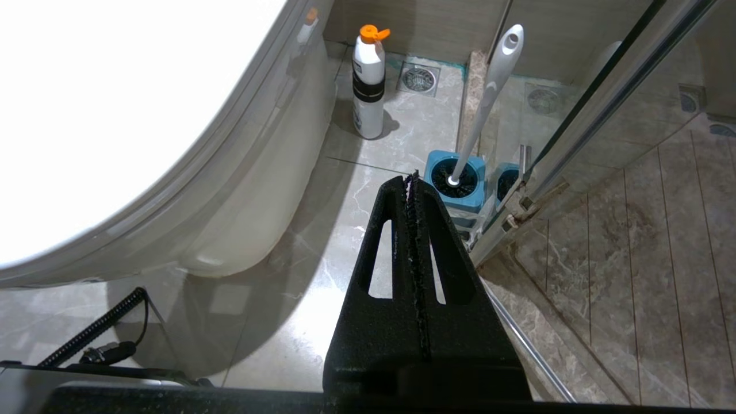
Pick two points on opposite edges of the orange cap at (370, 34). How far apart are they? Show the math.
Physical size ~ 4.9 cm
Opposite edges: (360, 34), (389, 34)
Size in the image = 389 - 360 = 29 px
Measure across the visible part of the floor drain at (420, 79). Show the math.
Physical size ~ 7.6 cm
Opposite edges: (403, 75), (434, 83)
Size in the image = sqrt((434 - 403)**2 + (83 - 75)**2) = 32 px
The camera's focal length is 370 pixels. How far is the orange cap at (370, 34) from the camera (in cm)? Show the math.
Depth = focal length * physical size / size in the image = 370 * 4.9 / 29 = 62.5 cm
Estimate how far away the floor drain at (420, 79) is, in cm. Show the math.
Depth = focal length * physical size / size in the image = 370 * 7.6 / 32 = 87.9 cm
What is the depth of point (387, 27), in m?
0.86
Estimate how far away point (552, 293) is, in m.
0.63
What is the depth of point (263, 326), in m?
0.66
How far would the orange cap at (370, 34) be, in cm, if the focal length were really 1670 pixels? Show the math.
Depth = focal length * physical size / size in the image = 1670 * 4.9 / 29 = 282.2 cm
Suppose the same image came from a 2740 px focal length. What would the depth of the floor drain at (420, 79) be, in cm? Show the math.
Depth = focal length * physical size / size in the image = 2740 * 7.6 / 32 = 650.8 cm
